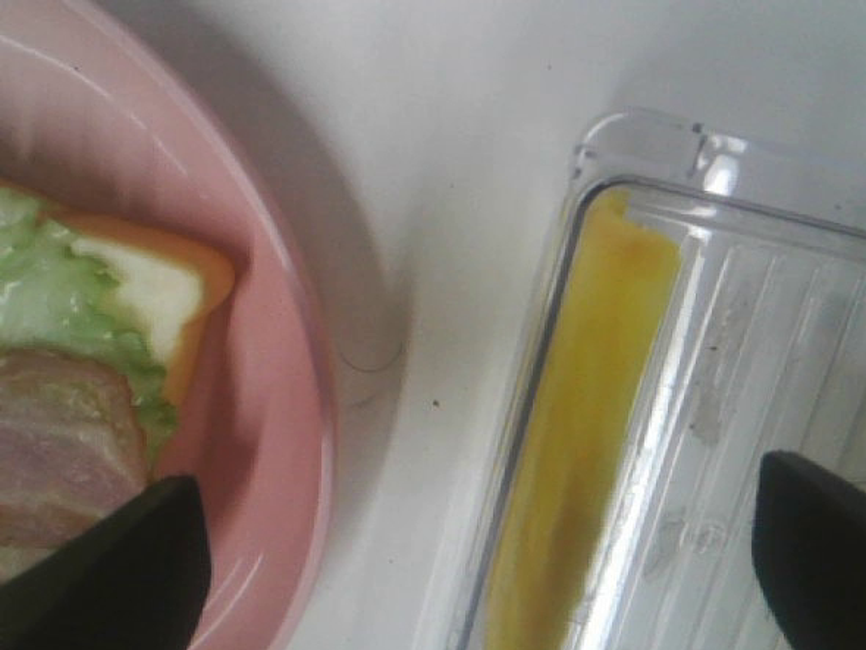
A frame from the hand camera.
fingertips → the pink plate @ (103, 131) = 0.121 m
